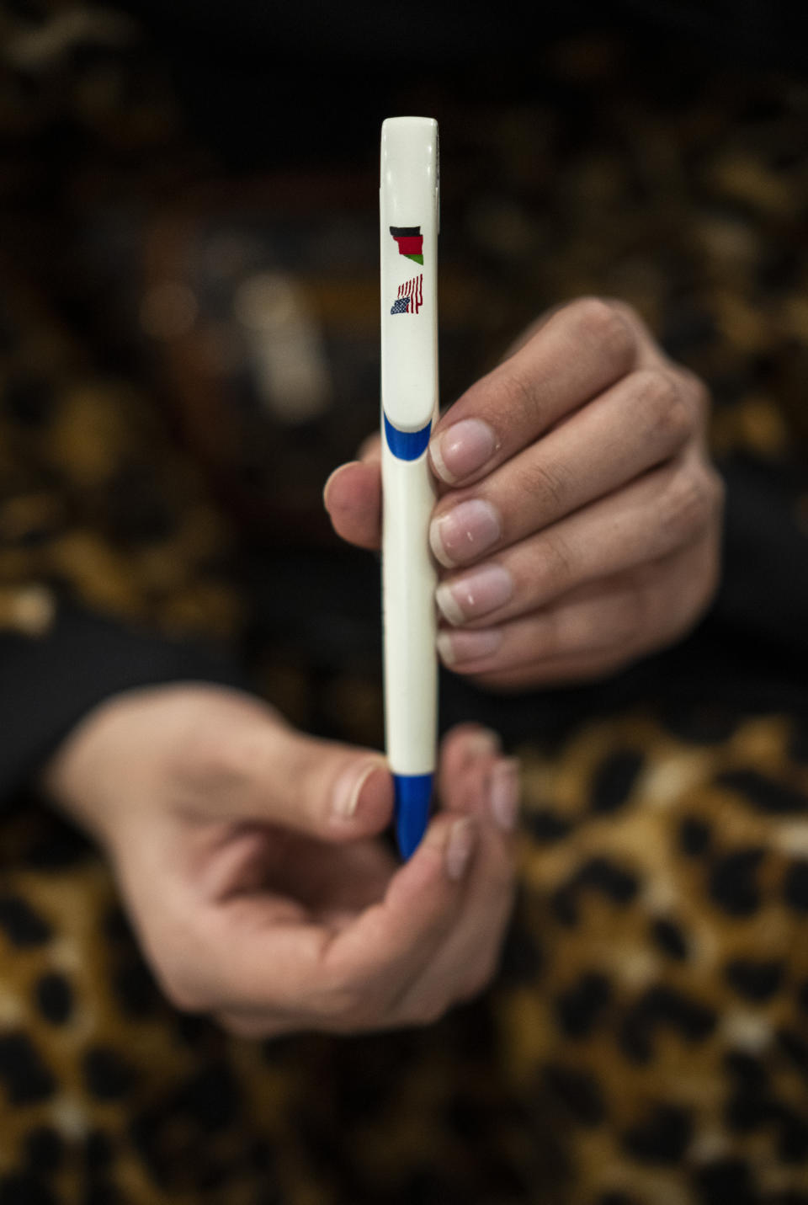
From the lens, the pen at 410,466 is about 264 mm away.
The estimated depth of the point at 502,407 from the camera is 270 mm.
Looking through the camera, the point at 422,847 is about 295 mm away.
